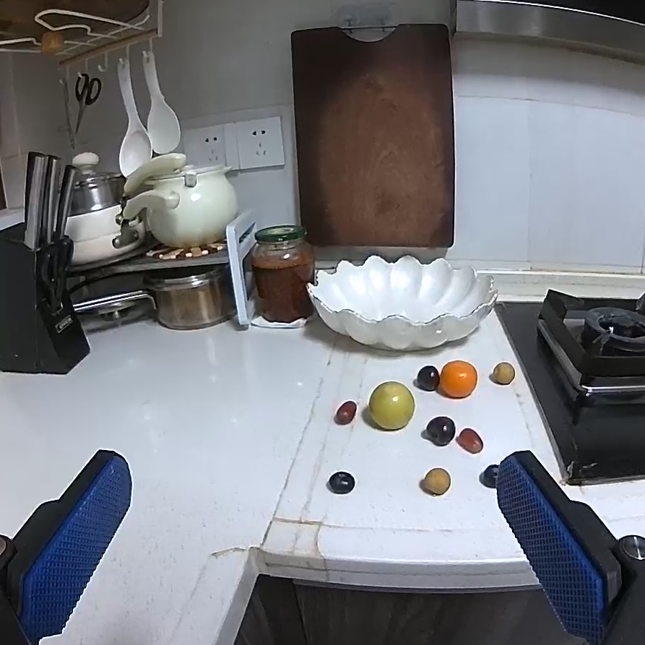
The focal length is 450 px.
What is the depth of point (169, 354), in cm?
65.1
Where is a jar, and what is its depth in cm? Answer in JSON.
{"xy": [284, 258], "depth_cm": 67.1}
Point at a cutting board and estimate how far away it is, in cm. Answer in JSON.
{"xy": [373, 105], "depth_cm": 66.2}
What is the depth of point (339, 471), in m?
0.379
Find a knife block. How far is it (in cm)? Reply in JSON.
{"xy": [35, 333], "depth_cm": 57.5}
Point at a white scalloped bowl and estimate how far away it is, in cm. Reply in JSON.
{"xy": [433, 290], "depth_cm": 74.1}
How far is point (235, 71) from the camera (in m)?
0.699
